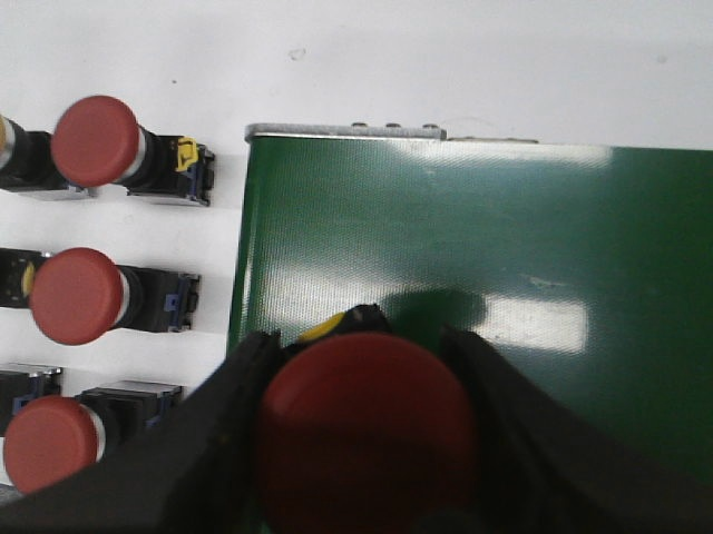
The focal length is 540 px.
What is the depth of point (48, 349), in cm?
29.3
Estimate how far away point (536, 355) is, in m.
0.19
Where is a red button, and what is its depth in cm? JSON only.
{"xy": [364, 447], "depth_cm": 9.1}
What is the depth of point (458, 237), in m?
0.20
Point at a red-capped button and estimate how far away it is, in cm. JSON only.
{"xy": [78, 292], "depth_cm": 21.2}
